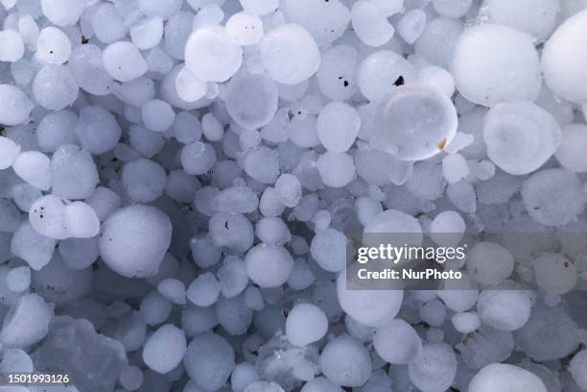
Operator: What's the minimum gripper opening that fits around the flattened disc-shaped hailstone @ (135, 240)?
Robot: Measured across, the flattened disc-shaped hailstone @ (135, 240) comes to 20 mm.
Operator: What's the minimum gripper opening that fits around the white ice ball @ (496, 65)?
Robot: The physical width of the white ice ball @ (496, 65) comes out to 25 mm.
